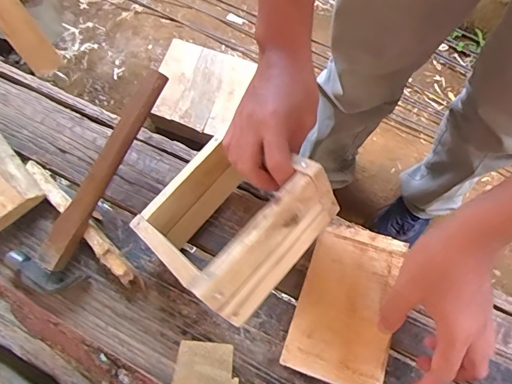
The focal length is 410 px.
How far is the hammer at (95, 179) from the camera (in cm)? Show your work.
Edge pixels: (167, 79), (19, 271)
Real size parallel to the image plane ≈ 27.4 cm
Size in pixels = sqrt((167 - 19)^2 + (271 - 79)^2) = 242 px
Distance from the camera = focal length * real size / size in pixels = 410 * 27.4 / 242 = 46.4 cm
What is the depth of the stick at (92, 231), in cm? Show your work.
Edge pixels: (26, 163), (131, 280)
Real size parallel to the image plane ≈ 18.6 cm
Size in pixels = sqrt((131 - 26)^2 + (280 - 163)^2) = 157 px
Distance from the camera = focal length * real size / size in pixels = 410 * 18.6 / 157 = 48.6 cm
